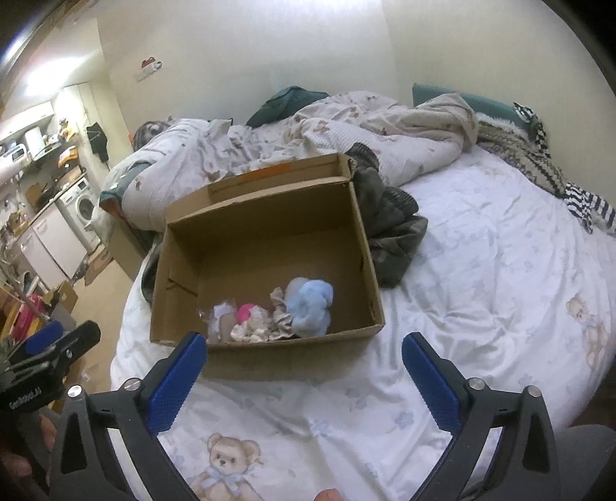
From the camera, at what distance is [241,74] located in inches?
46.53

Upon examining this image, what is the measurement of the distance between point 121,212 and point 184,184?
0.201 metres

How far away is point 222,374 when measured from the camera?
0.295 meters

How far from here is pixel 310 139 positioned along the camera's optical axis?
522mm

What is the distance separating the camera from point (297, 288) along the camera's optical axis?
0.308 m

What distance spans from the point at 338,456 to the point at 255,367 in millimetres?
163

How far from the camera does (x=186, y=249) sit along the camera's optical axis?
0.362 meters

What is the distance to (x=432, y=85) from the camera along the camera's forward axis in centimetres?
97.0

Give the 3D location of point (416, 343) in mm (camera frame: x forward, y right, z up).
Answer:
(85, 45, -31)

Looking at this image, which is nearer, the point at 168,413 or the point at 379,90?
the point at 168,413

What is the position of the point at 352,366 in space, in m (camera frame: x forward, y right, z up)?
(0.275, 0.059, -0.124)

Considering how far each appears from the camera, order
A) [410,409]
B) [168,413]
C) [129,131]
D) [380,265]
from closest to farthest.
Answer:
1. [168,413]
2. [410,409]
3. [380,265]
4. [129,131]

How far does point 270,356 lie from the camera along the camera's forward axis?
0.305 meters

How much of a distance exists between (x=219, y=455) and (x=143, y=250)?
616 mm

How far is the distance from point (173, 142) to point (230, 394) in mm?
1000

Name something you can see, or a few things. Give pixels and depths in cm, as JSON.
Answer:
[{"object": "open cardboard box", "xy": [270, 231], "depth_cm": 37.0}, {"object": "dark camouflage garment", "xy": [389, 227], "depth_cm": 35.0}]

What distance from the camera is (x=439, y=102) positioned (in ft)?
1.989

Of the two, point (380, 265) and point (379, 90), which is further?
point (379, 90)
